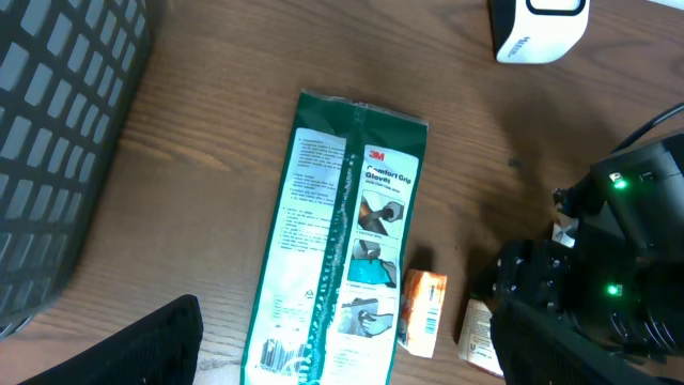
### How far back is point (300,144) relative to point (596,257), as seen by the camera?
9.1 cm

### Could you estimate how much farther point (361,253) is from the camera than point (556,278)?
6.5 cm

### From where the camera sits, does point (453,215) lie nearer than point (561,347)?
no

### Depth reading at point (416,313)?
31.8 cm

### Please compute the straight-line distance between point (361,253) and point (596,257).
18.2 cm

